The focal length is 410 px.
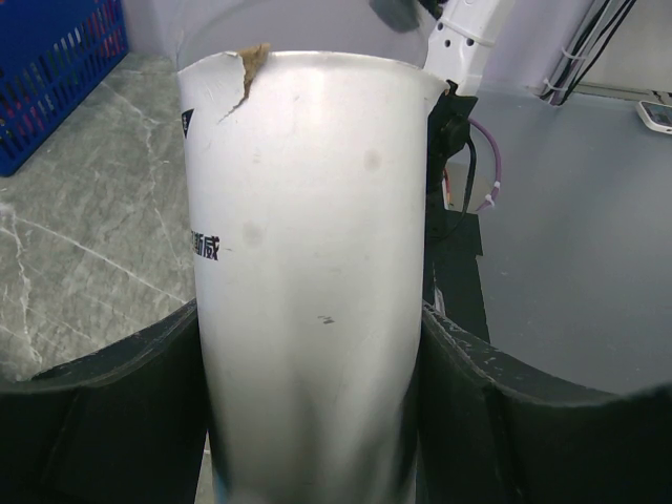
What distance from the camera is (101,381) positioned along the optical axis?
70 mm

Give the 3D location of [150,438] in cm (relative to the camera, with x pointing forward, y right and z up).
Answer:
(8.6, -3.9, -3.9)

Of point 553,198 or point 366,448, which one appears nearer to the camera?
point 366,448

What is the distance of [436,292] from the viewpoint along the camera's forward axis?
1.452ft

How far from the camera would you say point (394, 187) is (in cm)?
9.0

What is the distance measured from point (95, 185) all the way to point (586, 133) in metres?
0.72

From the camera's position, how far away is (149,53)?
715 mm

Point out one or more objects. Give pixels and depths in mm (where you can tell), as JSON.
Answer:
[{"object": "long white tube", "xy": [315, 263], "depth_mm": 86}, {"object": "blue mesh basket", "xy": [53, 72]}]

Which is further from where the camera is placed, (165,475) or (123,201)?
(123,201)

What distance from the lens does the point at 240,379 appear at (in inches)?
3.75

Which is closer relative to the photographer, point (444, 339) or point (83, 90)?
point (444, 339)

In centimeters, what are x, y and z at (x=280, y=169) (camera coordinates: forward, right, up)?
(8.3, -1.1, 1.7)

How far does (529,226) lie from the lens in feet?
1.69

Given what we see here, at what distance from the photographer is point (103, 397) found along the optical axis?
0.07m

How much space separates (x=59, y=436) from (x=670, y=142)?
33.92 inches

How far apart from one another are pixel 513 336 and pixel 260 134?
0.41 meters

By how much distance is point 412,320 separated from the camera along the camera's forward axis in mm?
103

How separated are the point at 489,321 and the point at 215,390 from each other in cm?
37.8
